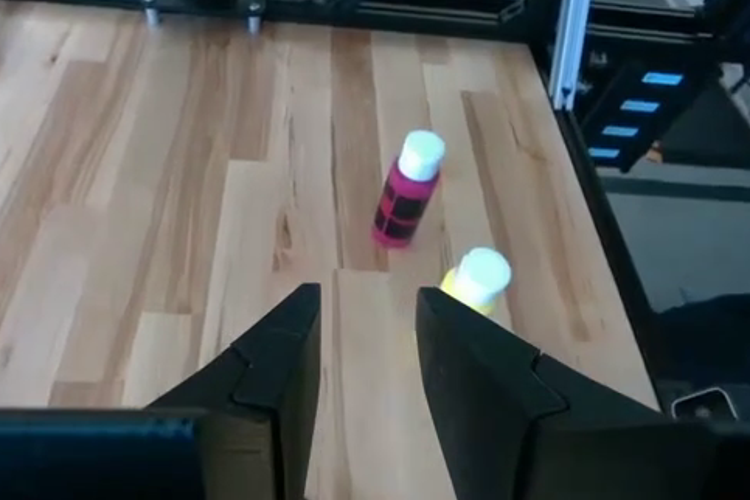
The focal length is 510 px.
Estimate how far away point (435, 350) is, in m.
0.09
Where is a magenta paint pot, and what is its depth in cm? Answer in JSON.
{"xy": [410, 196], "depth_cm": 34.1}
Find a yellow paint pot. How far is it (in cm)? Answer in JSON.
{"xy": [477, 275], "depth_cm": 27.2}
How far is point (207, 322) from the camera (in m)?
0.34
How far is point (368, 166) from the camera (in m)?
0.44
